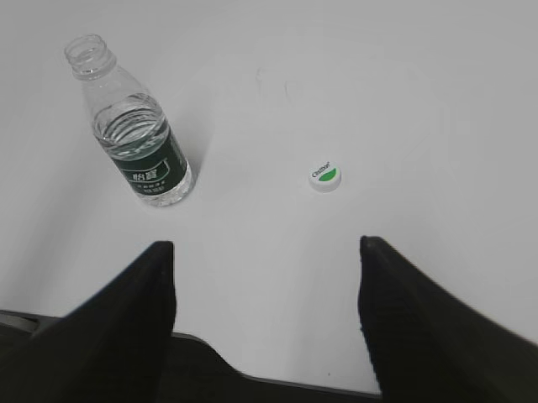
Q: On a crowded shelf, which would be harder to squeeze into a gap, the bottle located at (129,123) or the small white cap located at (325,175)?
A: The bottle
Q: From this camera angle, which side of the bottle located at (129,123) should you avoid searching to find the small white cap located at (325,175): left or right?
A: Left
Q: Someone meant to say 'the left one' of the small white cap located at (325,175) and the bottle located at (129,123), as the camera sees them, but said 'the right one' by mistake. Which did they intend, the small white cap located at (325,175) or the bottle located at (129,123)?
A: The bottle
